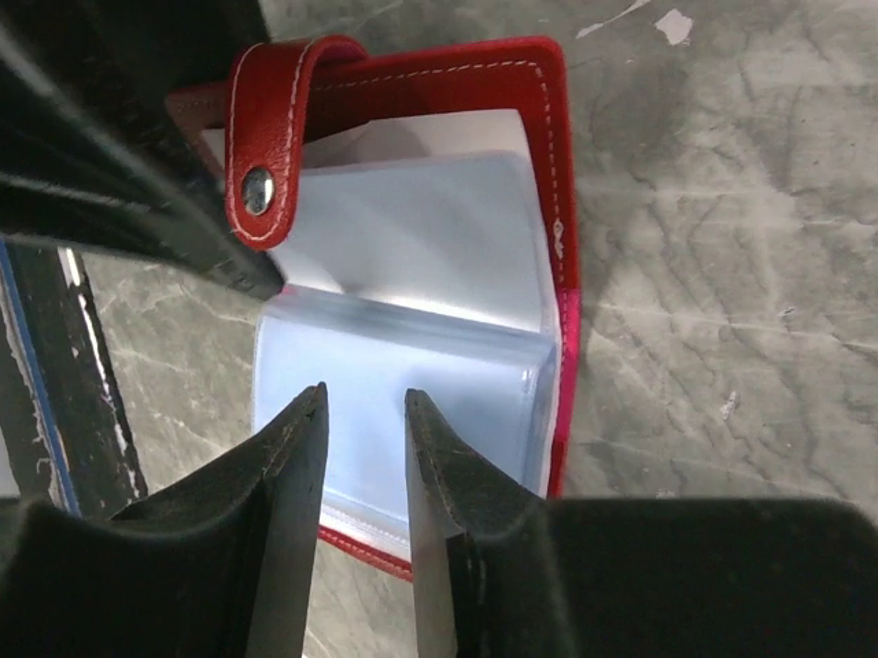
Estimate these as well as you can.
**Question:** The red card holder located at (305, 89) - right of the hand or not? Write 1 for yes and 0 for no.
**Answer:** 0

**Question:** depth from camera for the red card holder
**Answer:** around 11 centimeters

